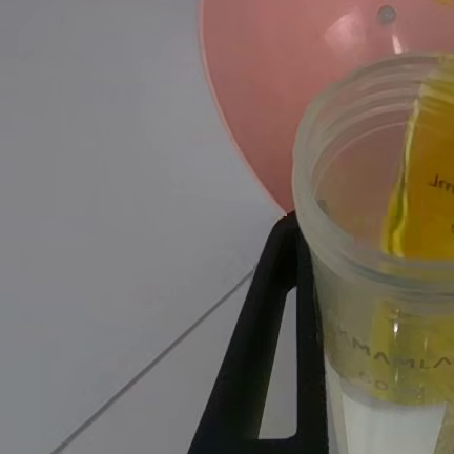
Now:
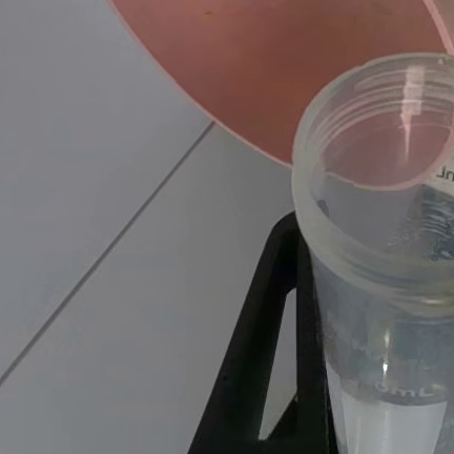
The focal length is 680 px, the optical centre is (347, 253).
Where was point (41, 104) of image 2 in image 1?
[124, 201]
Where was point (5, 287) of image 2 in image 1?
[50, 382]
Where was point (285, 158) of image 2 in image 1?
hidden
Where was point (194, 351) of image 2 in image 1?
out of view
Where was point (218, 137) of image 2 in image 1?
hidden
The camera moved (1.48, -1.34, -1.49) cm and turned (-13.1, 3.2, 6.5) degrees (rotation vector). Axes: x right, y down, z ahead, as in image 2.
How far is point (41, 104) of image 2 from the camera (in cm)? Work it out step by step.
Same point in image 1: (124, 201)
Lens distortion: small
Corrected for the turn = (124, 201) rotated by (13.1, -3.2, -6.5) degrees = (57, 67)
Parallax in y = 67 − 104 = -37 px
Pixels from centre = 67 − 253 = -186 px
Depth = (focal length × move down − pixels from centre × move ahead) / parallax = (680 × (-1.34) − (-186) × (-1.49)) / (-37) = (-911.2 − 277.14) / (-37) = -1188.34 / (-37) = 32.1 cm
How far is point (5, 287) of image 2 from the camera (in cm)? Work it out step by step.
Same point in image 1: (50, 382)
Lens distortion: small
Corrected for the turn = (50, 382) rotated by (13.1, -3.2, -6.5) degrees = (19, 261)
Parallax in y = 261 − 287 = -26 px
Pixels from centre = 261 − 253 = 8 px
Depth = (focal length × move down − pixels from centre × move ahead) / parallax = (680 × (-1.34) − 8 × (-1.49)) / (-26) = (-911.2 − (-11.92)) / (-26) = -899.28 / (-26) = 34.6 cm
